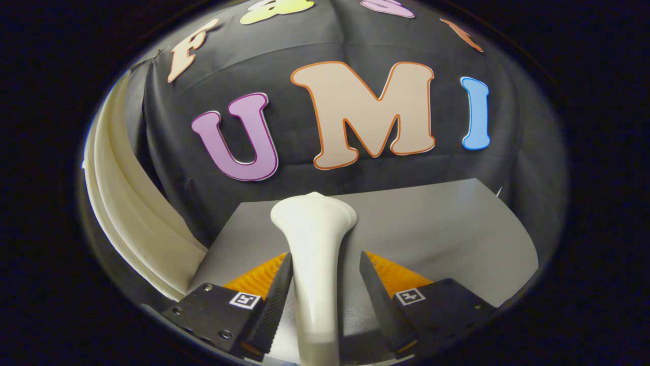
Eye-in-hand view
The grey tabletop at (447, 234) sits 8.1 in from the camera.
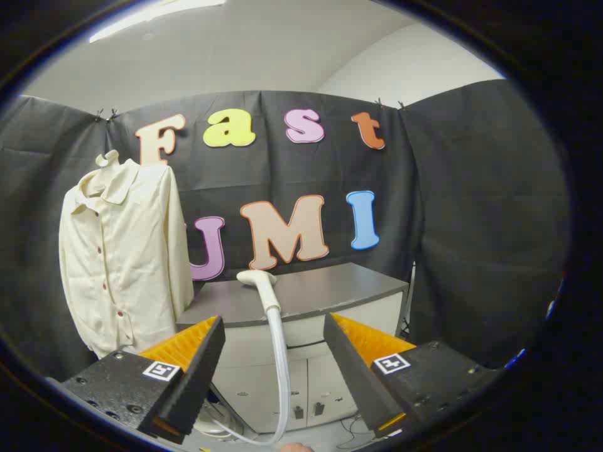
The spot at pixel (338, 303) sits 15.7 in from the camera.
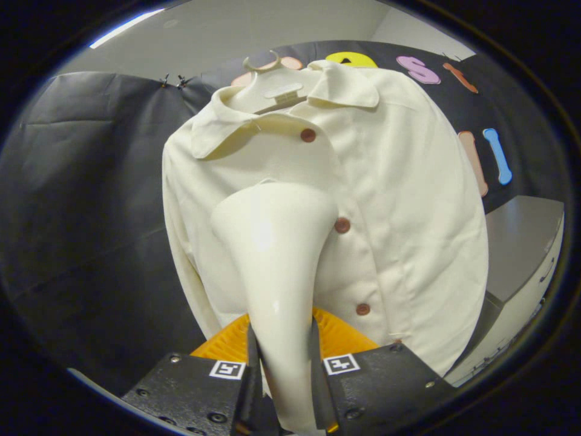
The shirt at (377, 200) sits 6.4 in from the camera.
